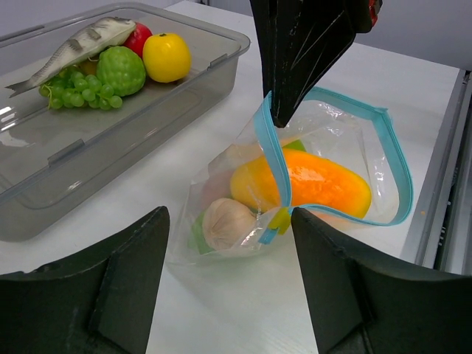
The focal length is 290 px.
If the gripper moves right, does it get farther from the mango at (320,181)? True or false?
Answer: false
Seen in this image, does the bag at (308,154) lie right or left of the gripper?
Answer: right
